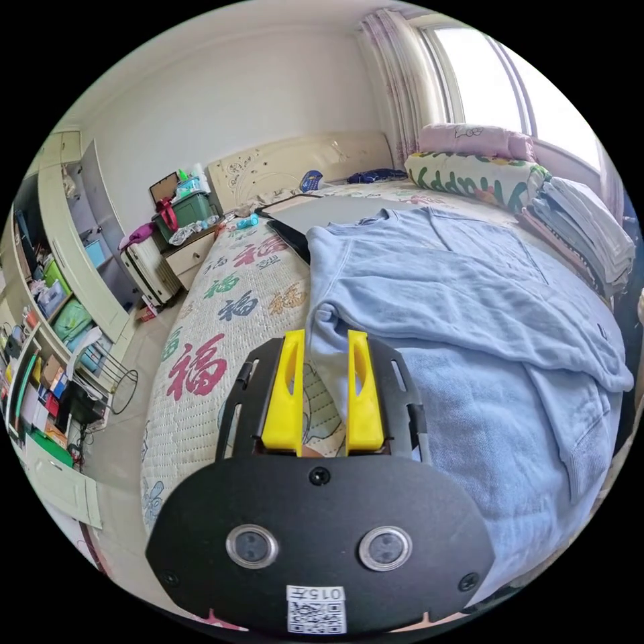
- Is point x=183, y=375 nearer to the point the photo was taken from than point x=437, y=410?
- no
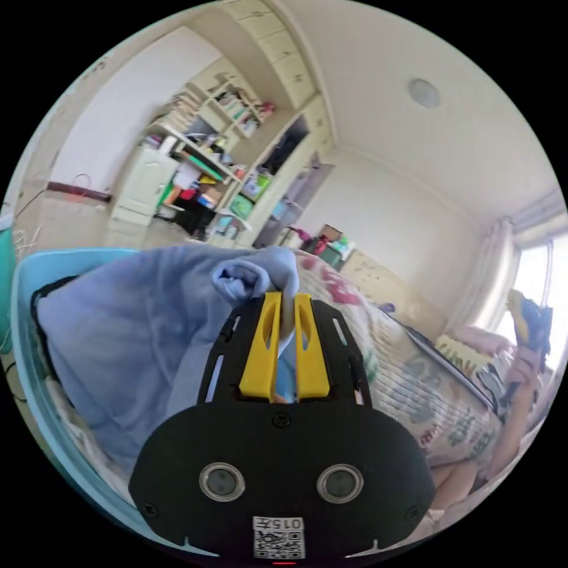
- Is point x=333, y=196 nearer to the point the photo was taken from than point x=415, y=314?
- no
